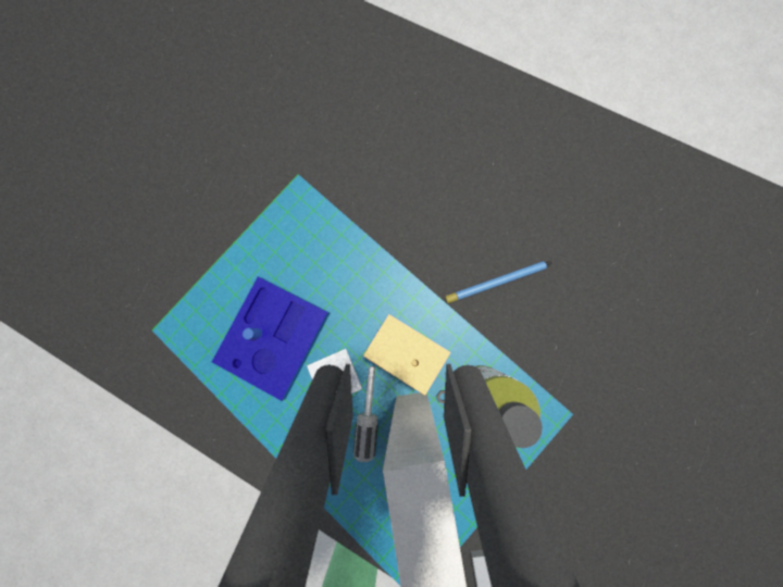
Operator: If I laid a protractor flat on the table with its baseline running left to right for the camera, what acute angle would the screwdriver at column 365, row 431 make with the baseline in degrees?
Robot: 85 deg
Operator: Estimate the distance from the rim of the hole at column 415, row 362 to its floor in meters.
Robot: 0.013 m
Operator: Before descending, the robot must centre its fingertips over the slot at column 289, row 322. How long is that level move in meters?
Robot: 0.138 m
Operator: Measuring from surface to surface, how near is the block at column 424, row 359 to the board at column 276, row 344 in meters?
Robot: 0.065 m
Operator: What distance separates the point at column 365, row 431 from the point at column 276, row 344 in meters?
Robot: 0.140 m
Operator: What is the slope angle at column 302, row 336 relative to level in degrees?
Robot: 0 deg
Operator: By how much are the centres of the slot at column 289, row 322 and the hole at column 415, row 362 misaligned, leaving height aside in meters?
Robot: 0.149 m
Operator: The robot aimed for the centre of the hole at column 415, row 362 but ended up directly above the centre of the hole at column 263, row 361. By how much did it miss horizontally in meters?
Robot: 0.172 m
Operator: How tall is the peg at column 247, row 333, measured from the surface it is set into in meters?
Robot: 0.021 m
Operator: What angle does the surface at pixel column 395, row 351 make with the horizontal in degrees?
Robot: 0 deg
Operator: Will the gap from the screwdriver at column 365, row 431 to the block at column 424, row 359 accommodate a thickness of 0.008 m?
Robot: Yes
